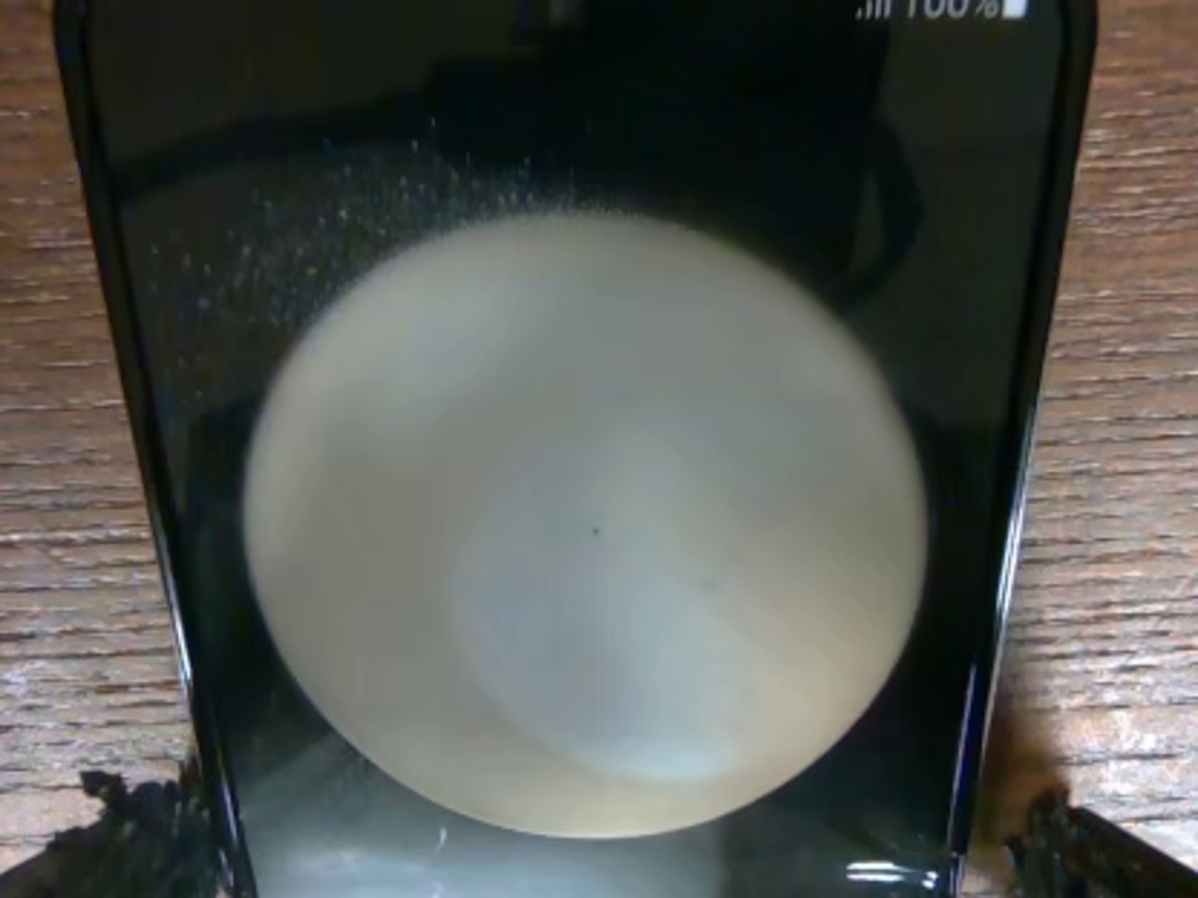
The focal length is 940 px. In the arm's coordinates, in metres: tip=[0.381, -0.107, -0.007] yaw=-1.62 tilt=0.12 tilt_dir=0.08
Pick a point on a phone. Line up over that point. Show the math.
Phone: at (848, 130)
Going straight down, the gripper lands at: (632, 851)
Offset right in the image: about 0.016 m
Offset up in the image: about 0.068 m
Image right, in the arm's axes = (cos(yaw), sin(yaw)) = (cos(-1.62), sin(-1.62)) = (-0.049, -0.999)
Image up, in the arm's axes = (-sin(yaw), cos(yaw)) = (0.999, -0.049)
Move = offset right * image right + offset up * image up = 0.016 * (-0.049, -0.999) + 0.068 * (0.999, -0.049) = (0.067, -0.019) m
Target = tip + move = (0.381, -0.107) + (0.067, -0.019) = (0.448, -0.126) m
Distance to move = sqrt(0.067^2 + (-0.019)^2) = 0.070 m
Lined up to begin with (within 0.02 m)? 0.070 >= 0.02, so no
